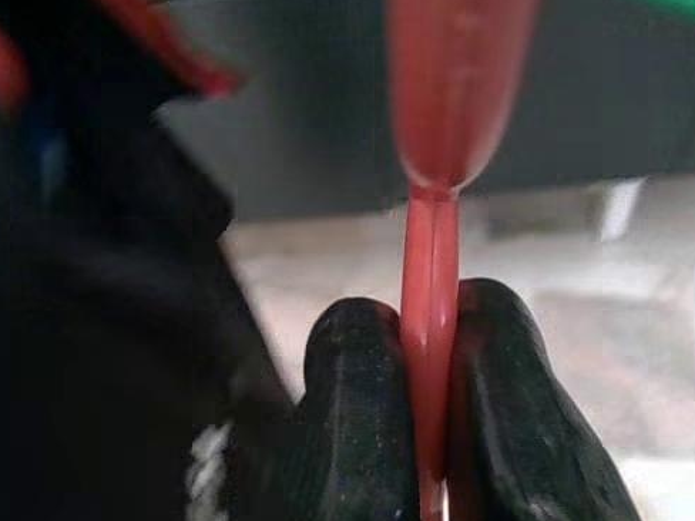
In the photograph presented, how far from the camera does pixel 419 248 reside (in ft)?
0.276

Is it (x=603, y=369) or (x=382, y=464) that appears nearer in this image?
(x=382, y=464)

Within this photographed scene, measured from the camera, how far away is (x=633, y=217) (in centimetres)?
99.6

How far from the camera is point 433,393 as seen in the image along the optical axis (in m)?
0.079

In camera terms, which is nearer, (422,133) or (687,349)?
(422,133)

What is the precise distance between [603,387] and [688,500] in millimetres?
178

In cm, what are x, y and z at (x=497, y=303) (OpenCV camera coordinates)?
(2.2, 0.6, 8.4)

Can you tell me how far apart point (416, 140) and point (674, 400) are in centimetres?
88.1

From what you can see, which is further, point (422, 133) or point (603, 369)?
point (603, 369)

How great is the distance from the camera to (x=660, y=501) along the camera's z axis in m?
0.718

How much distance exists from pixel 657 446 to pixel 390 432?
2.786ft

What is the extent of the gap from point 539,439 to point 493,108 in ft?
0.130

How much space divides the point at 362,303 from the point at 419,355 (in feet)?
0.044

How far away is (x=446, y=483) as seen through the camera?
0.079 m

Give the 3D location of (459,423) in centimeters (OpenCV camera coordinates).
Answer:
(1.4, 2.0, 7.0)

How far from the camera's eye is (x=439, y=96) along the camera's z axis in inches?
2.75

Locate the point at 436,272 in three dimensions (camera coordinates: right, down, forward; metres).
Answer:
(0.013, 0.002, 0.082)

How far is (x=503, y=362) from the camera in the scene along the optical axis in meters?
0.070

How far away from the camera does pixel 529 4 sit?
6.9 centimetres

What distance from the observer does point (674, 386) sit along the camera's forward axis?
80.7cm

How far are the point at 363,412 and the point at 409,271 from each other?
2.7 centimetres
